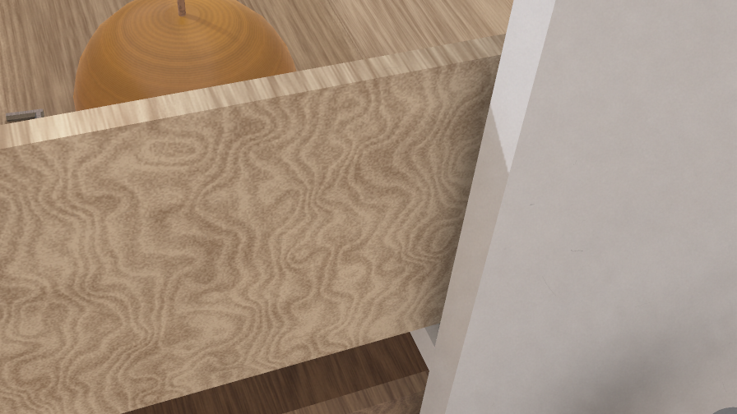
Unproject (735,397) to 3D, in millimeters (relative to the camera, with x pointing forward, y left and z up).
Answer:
(423, -174, -90)

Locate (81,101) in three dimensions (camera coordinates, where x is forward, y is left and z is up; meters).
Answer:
(0.307, 0.099, 0.036)

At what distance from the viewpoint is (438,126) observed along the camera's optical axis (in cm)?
24.5

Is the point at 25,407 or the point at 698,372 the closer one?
the point at 25,407

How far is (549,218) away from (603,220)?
0.072 feet

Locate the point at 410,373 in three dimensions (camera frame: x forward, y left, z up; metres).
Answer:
(0.497, -0.024, -0.093)

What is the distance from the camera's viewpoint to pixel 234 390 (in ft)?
1.58

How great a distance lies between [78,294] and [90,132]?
0.186ft

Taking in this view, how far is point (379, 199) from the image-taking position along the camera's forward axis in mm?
258

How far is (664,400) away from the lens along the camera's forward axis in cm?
39.0

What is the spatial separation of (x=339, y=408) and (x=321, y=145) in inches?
5.78

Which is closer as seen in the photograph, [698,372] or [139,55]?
[139,55]

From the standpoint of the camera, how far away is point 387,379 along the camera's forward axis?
49.2 cm

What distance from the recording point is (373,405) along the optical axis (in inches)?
13.69

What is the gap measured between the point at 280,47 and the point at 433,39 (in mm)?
59

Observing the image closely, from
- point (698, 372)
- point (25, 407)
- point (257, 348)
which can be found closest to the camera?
point (25, 407)

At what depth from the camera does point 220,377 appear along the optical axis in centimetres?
29.4

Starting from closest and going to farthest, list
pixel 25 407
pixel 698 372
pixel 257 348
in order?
pixel 25 407 < pixel 257 348 < pixel 698 372

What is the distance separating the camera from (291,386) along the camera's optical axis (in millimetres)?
485

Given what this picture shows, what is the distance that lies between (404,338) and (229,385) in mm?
102

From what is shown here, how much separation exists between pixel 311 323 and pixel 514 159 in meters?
0.10

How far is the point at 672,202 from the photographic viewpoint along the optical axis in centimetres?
27.1
